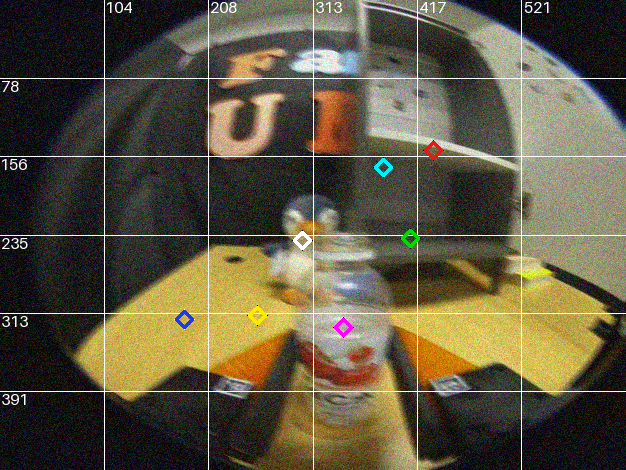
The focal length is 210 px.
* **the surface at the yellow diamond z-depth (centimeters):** 34.7
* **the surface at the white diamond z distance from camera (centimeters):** 38.1
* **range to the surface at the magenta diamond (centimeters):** 10.0
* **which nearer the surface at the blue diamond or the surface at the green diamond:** surface at the blue diamond
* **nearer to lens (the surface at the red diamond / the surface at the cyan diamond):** surface at the red diamond
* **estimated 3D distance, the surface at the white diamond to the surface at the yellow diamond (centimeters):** 17.6
